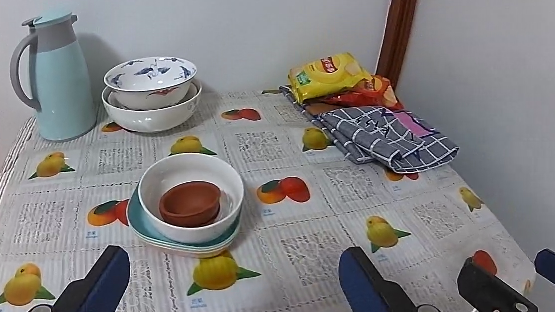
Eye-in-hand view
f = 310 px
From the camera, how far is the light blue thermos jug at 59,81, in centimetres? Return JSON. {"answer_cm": 46.5}
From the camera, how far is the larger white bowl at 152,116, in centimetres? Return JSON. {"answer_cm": 50.3}
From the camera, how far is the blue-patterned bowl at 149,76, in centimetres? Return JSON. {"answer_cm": 62.2}
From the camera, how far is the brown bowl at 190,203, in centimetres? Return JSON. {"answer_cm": 35.0}
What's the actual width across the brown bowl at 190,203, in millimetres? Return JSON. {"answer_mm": 72}
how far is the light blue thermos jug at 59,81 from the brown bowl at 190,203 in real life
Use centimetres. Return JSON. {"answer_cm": 34.4}
